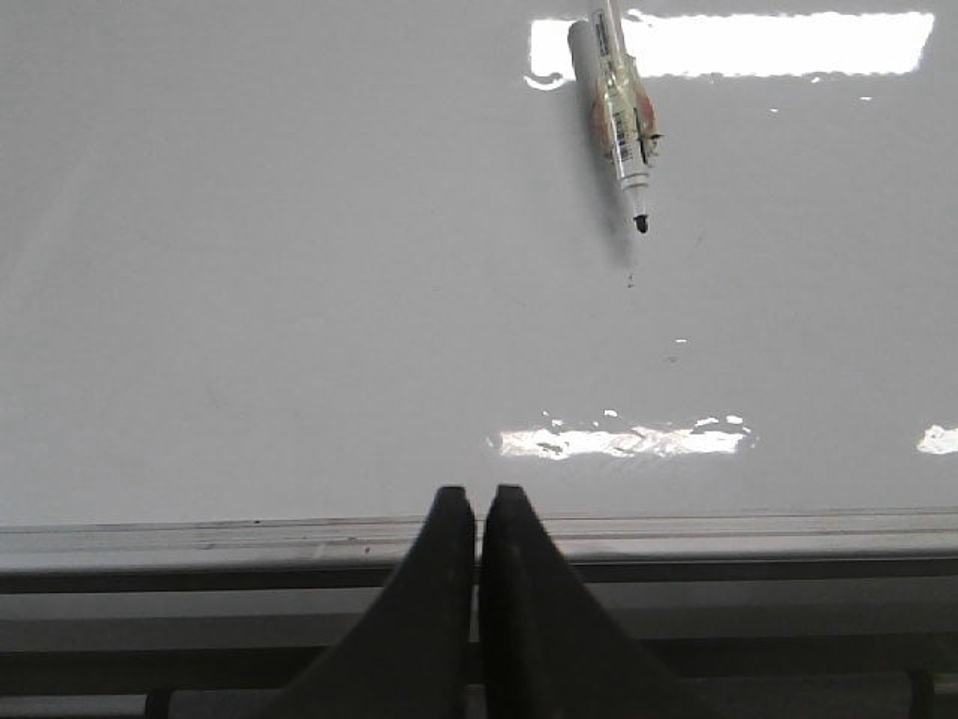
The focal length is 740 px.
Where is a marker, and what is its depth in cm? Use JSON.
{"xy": [623, 116], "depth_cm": 34.1}
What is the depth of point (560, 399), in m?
0.33
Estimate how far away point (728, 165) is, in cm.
36.2
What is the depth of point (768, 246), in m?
0.35
